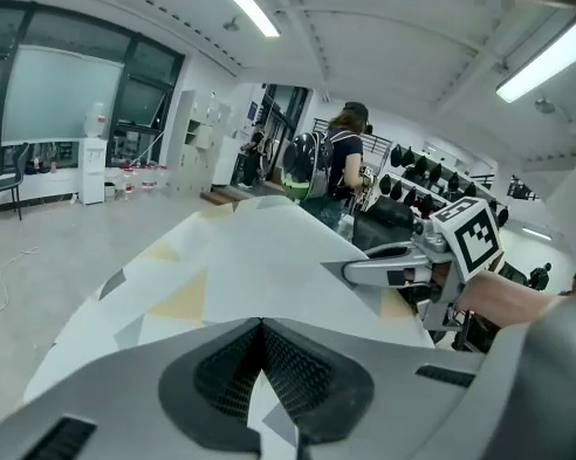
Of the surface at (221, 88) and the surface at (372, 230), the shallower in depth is the surface at (372, 230).
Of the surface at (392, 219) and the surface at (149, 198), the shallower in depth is the surface at (392, 219).
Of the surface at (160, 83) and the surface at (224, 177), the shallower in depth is the surface at (160, 83).
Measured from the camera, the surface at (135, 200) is 2.0 metres away.
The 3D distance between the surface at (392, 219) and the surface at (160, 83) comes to 3.8 metres.
